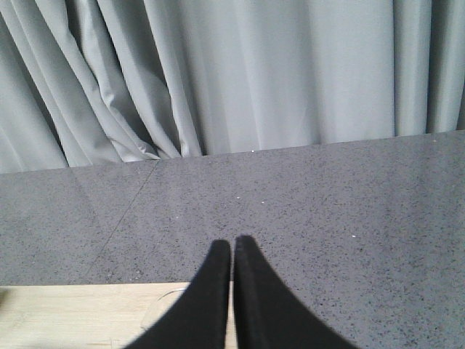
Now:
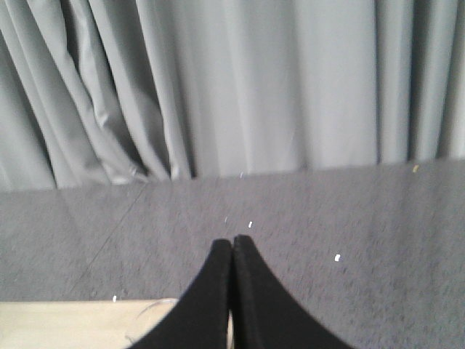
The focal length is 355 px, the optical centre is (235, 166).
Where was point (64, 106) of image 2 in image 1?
[70, 85]
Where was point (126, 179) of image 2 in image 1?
[136, 157]
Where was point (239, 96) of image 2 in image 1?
[249, 69]
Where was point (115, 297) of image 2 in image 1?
[130, 279]
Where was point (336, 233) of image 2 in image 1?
[352, 211]
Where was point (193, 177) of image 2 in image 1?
[203, 154]
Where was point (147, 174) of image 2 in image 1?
[157, 151]
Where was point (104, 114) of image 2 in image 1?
[111, 94]
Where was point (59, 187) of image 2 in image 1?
[71, 167]
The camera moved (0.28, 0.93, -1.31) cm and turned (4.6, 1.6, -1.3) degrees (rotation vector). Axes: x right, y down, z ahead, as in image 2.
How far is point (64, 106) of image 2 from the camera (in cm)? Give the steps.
Same point in image 1: (70, 85)
Lens distortion: small
Without the rotation = (70, 85) rotated by (-4.6, -1.6, 1.3) degrees = (62, 110)
Parallax in y = 110 - 106 = 4 px, too small to triangulate
Depth ~ 66.0 cm
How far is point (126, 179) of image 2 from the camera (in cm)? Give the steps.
Same point in image 1: (136, 157)
Lens distortion: small
Without the rotation = (136, 157) rotated by (-4.6, -1.6, 1.3) degrees = (125, 183)
Parallax in y = 183 - 179 = 4 px, too small to triangulate
Depth ~ 71.7 cm
